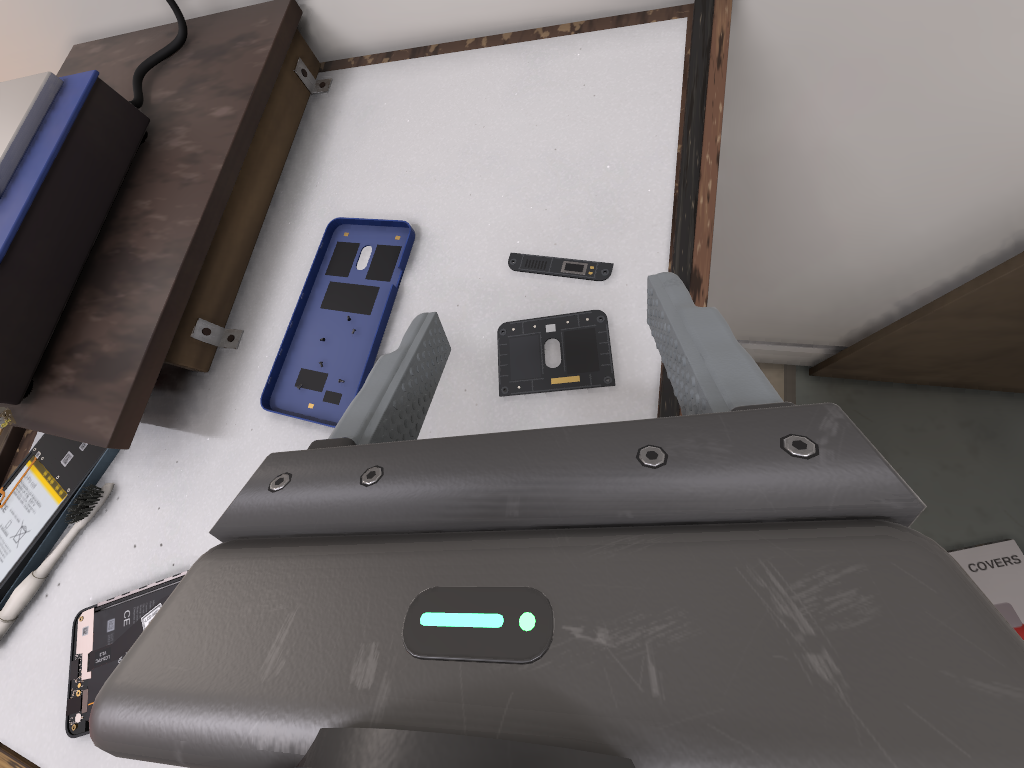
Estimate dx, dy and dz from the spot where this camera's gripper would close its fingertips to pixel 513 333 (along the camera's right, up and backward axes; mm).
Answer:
(-11, 4, -84)

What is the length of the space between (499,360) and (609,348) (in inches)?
2.67

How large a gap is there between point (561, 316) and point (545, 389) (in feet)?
0.158

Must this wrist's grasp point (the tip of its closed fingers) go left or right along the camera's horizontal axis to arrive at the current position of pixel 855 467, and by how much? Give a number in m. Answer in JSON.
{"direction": "right", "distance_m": 0.035}

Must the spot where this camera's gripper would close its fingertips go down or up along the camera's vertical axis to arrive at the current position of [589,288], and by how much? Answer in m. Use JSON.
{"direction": "up", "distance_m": 0.033}

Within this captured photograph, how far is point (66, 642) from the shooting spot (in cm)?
25.3

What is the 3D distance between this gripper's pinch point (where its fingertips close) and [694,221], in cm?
14.4

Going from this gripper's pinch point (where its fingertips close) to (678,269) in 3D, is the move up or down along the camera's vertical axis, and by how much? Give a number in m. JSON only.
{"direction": "up", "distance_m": 0.040}

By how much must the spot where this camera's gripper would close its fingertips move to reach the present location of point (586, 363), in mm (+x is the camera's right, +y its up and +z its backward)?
(33, -16, -67)

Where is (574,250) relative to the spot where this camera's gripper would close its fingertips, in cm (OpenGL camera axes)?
(3.0, 6.0, -9.1)

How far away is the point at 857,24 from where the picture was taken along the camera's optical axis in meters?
0.272

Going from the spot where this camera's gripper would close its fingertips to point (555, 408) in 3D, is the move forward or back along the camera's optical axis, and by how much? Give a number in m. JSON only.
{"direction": "forward", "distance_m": 0.066}

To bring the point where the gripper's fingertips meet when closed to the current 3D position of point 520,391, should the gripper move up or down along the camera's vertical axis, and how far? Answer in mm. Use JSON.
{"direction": "down", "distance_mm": 33}

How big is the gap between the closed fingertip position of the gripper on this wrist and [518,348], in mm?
81

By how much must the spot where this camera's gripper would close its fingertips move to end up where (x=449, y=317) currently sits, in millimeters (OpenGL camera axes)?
(-55, 18, -100)

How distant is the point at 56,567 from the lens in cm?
27.3

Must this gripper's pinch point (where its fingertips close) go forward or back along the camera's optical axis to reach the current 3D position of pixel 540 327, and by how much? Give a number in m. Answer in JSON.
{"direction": "forward", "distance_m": 0.080}

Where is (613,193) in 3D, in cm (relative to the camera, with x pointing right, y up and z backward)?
(6.9, 12.9, -24.5)

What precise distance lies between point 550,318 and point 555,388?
1.81 inches

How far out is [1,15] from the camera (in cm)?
37.4
